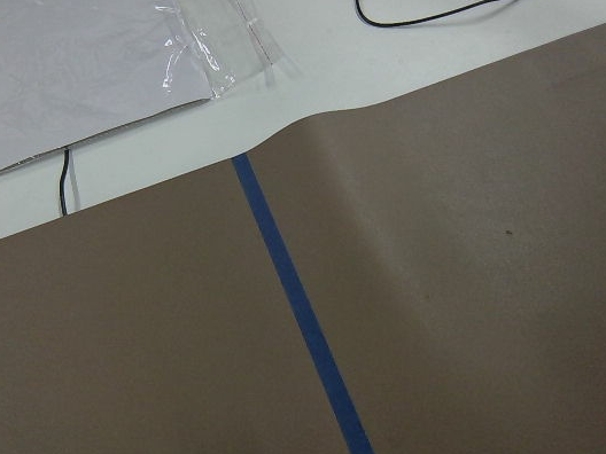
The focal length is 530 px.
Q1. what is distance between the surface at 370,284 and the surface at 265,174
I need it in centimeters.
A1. Approx. 9.7 cm.

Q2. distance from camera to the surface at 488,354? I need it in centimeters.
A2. Approx. 26.5 cm.

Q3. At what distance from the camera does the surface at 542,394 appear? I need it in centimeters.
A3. Approx. 25.3 cm.

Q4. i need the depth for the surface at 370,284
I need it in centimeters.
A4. Approx. 29.0 cm.

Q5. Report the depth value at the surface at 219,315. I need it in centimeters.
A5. Approx. 28.8 cm.

